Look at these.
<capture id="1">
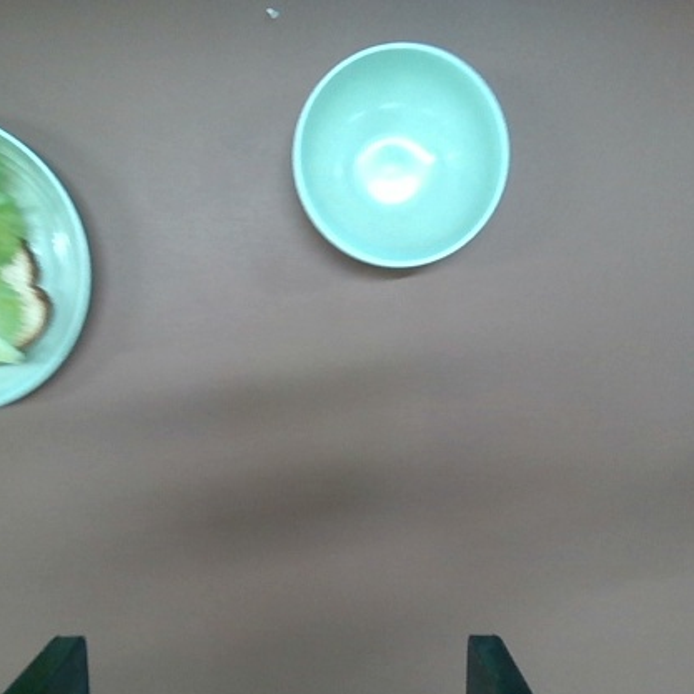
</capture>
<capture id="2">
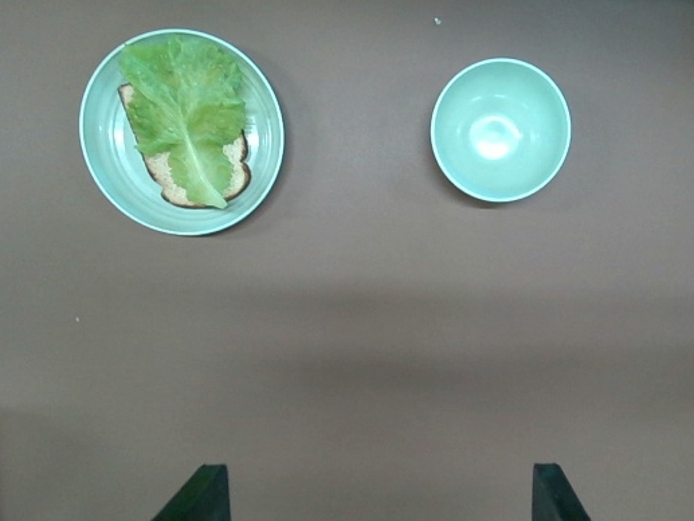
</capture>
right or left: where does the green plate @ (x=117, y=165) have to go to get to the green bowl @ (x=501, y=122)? Right
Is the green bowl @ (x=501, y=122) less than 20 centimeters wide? Yes
